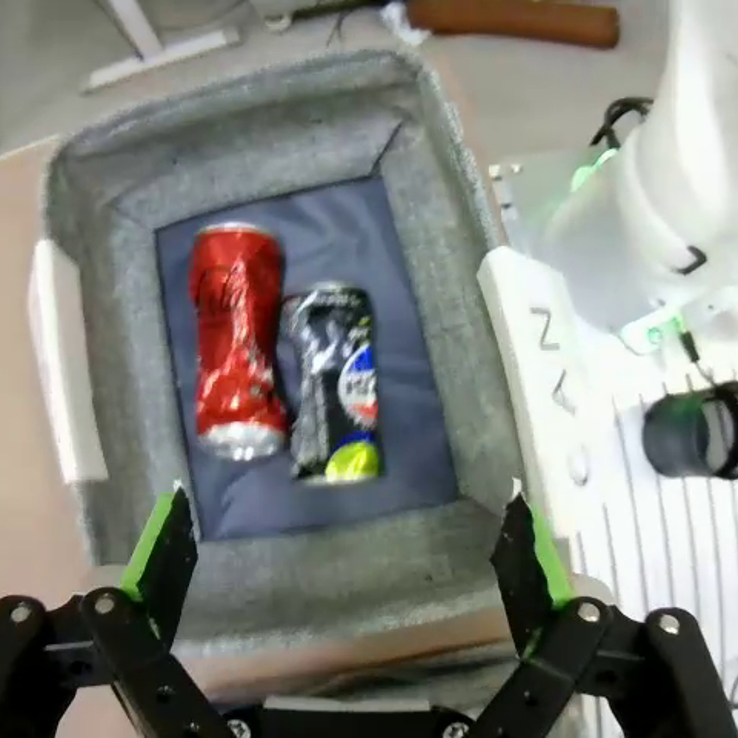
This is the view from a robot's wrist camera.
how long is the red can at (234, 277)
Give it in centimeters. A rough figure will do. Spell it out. Thirteen centimetres
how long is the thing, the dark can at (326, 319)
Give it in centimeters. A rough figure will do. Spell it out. Eleven centimetres
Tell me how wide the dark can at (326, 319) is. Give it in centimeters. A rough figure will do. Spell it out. Four centimetres
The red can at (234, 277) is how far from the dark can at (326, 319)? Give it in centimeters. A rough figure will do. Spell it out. Six centimetres
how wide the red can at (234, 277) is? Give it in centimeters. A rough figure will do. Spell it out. Four centimetres
